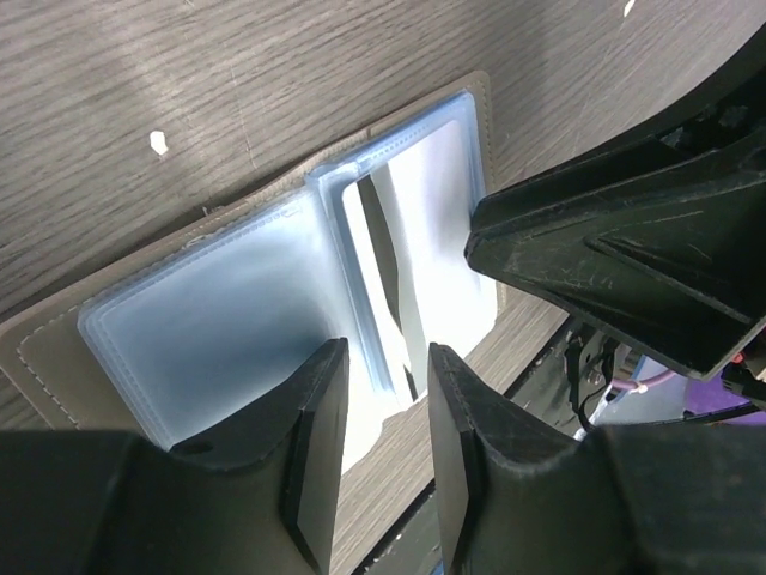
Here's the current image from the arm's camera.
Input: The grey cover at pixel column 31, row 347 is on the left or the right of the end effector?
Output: left
